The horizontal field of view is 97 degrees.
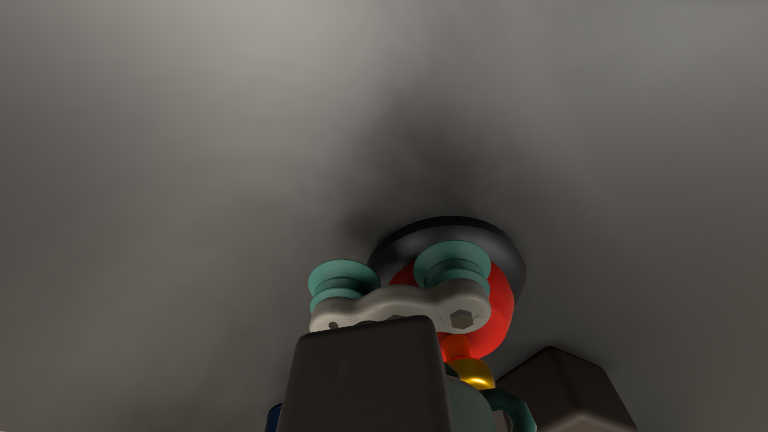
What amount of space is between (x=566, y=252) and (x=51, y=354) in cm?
34.7

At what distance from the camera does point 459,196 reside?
0.546 feet

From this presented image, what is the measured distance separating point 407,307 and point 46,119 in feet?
0.550

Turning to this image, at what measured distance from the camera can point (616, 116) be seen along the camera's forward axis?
14.4 cm

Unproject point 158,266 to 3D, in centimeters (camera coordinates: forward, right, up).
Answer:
(19.1, -12.7, -2.8)

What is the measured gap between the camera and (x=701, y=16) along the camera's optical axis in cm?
12.3

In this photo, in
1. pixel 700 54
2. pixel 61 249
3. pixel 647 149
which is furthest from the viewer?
pixel 61 249

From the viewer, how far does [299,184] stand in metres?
0.162

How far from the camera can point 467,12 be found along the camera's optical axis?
0.121 meters

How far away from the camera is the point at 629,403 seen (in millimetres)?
290

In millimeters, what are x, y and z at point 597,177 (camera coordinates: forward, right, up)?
(161, 101, 18)

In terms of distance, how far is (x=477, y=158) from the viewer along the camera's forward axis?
0.508 feet

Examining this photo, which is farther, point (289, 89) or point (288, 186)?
point (288, 186)

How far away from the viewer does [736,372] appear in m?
0.264

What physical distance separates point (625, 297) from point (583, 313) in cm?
2.6

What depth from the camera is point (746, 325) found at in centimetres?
22.9

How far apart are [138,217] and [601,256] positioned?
0.248 metres

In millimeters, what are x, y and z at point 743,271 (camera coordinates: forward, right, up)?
(199, 211, -33)

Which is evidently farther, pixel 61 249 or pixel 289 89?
pixel 61 249

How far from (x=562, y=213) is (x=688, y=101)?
0.066 meters

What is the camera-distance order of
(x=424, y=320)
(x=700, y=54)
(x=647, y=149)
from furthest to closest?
(x=647, y=149), (x=700, y=54), (x=424, y=320)

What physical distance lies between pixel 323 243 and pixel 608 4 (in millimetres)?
157
